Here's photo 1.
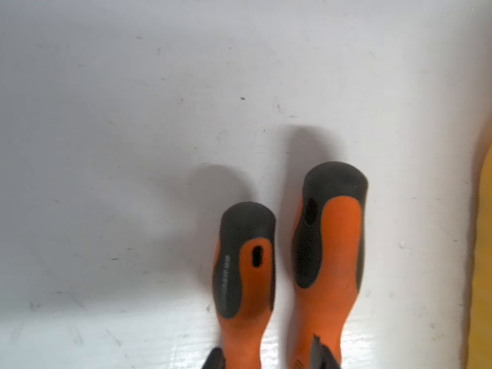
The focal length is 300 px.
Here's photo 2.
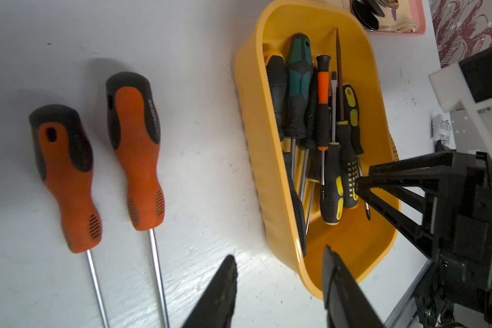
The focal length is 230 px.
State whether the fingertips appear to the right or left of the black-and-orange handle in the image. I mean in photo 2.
right
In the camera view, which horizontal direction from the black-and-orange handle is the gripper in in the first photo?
left
